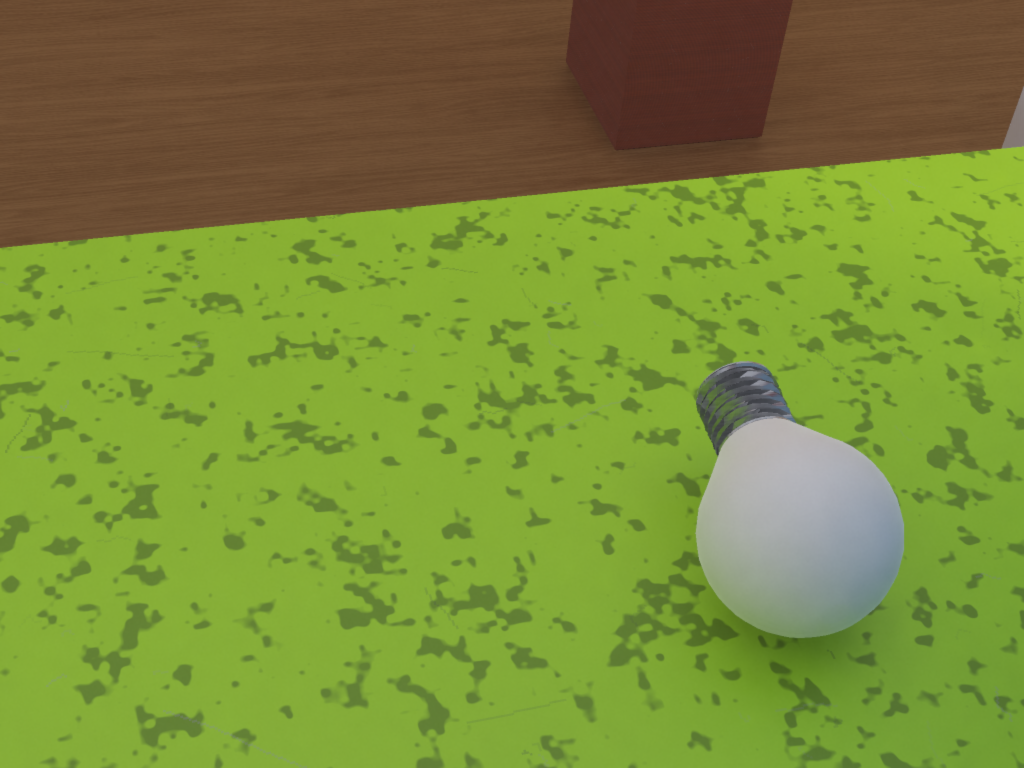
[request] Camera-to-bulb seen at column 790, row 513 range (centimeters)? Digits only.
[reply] 39.2
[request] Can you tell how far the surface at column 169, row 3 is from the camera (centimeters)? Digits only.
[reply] 229.2
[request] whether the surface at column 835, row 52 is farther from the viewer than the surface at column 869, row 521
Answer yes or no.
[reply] Yes.
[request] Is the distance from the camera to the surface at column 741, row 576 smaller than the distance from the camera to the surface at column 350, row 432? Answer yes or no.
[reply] Yes.
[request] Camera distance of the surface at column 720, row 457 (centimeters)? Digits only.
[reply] 42.9
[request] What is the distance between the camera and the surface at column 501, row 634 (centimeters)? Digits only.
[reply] 42.1
